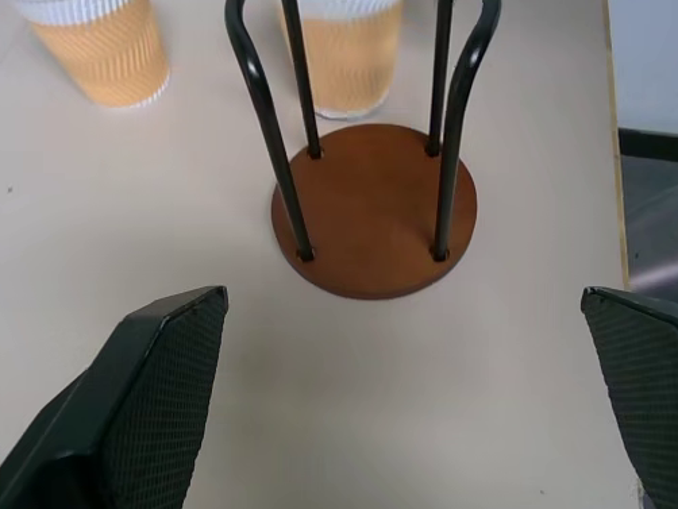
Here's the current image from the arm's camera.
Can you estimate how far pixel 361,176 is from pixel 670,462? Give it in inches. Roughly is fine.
That's roughly 9 inches.

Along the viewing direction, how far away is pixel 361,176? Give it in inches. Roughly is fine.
Its depth is about 11 inches.

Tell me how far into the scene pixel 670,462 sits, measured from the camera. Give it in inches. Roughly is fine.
Its depth is about 3 inches.

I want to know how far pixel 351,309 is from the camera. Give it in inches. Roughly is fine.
Maybe 10 inches.

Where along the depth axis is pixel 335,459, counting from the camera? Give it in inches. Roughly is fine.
That's 8 inches.

